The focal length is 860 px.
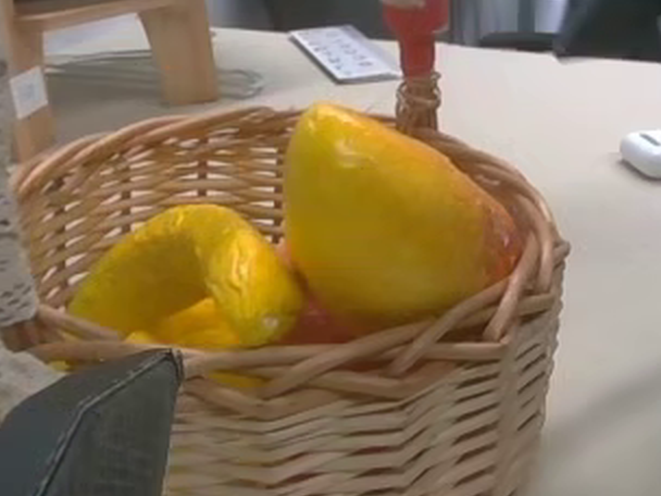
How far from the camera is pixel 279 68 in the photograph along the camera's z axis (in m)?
0.804

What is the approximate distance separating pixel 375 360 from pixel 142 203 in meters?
0.184

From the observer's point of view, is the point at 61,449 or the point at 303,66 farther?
the point at 303,66

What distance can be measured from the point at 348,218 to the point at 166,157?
164 mm

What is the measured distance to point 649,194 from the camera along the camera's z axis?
532mm

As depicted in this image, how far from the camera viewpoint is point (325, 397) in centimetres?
19.3

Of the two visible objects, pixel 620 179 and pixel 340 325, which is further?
pixel 620 179

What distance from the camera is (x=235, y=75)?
2.567ft

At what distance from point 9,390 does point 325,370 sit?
0.230 ft

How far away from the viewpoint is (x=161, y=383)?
96 mm

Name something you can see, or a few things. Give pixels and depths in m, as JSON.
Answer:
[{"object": "banana", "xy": [194, 268], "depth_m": 0.256}]

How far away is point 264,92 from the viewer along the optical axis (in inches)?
29.11

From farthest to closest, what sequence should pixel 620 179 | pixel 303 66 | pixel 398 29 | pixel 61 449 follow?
pixel 303 66 > pixel 620 179 > pixel 398 29 > pixel 61 449

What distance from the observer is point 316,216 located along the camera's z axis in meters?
0.217

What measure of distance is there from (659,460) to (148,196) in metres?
0.224

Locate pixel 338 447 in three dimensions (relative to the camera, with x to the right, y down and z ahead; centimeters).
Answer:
(0.2, 4.7, 19.8)

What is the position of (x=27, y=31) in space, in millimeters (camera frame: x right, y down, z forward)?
(-218, -155, 641)

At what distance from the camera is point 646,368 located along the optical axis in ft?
1.167
